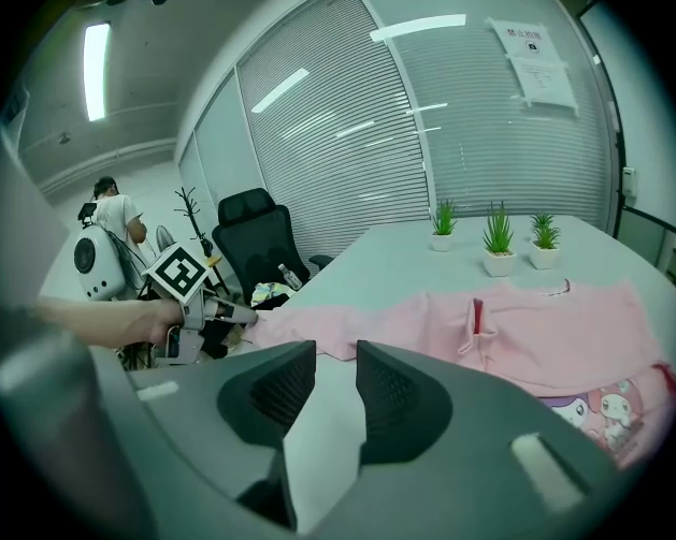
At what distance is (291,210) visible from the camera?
3.692ft

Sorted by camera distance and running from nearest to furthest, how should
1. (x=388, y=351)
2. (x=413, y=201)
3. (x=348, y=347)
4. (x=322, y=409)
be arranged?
(x=388, y=351), (x=322, y=409), (x=348, y=347), (x=413, y=201)

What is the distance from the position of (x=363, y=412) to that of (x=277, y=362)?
0.437 feet

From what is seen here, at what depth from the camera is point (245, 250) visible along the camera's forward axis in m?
0.947

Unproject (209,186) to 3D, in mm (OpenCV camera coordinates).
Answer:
(-1594, -1022, 1551)

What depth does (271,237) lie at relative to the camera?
1011 mm

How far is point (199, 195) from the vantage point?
1.774 m

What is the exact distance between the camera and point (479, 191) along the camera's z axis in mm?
552

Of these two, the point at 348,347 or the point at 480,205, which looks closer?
the point at 348,347

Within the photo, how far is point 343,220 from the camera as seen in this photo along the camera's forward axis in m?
0.969

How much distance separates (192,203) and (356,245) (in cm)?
261.5

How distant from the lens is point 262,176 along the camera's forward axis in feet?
3.539

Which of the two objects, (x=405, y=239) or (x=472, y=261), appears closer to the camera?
(x=472, y=261)

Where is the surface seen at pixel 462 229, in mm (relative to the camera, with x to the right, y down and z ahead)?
(439, -141, 481)

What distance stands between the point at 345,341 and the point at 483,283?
26.1cm

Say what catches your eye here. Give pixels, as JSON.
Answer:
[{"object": "shirt", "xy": [531, 339]}]

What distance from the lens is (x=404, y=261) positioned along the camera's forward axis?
396 millimetres

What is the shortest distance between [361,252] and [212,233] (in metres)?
0.949
